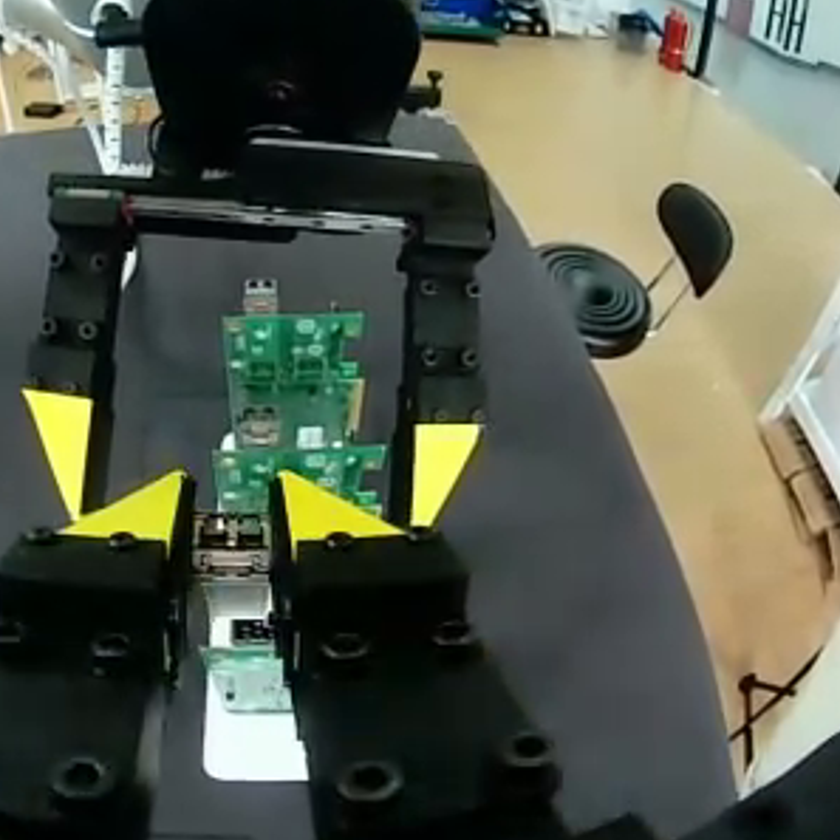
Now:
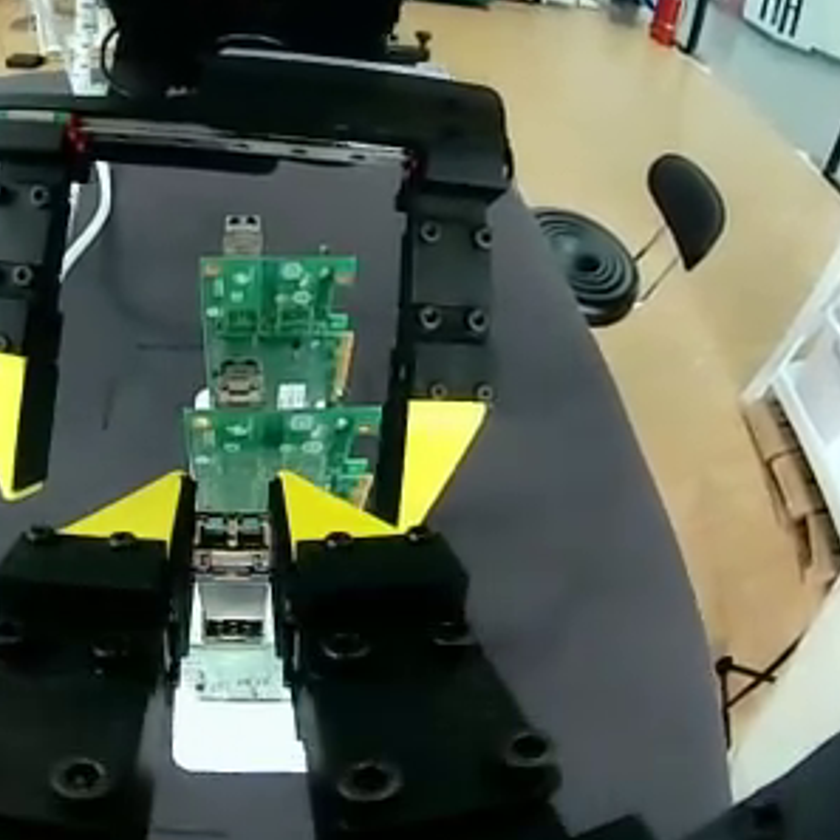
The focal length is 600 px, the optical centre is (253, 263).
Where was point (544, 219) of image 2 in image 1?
[554, 255]
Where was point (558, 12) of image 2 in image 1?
[567, 44]
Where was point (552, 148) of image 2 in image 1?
[563, 182]
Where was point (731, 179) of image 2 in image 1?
[741, 202]
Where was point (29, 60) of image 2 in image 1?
[47, 109]
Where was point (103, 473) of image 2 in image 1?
hidden
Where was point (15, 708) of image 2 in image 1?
on the gripper
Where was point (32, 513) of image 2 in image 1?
hidden
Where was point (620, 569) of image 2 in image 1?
[623, 587]
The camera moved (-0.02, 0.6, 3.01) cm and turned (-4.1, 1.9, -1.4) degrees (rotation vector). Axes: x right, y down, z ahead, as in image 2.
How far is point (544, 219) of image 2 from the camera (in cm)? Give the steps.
Match in image 1: (554, 255)
Lens distortion: too large to triangulate
Depth by eye ~ 114.2 cm
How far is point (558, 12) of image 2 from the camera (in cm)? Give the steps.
Match in image 1: (567, 44)
Lens distortion: too large to triangulate
Depth by eye ~ 340.9 cm
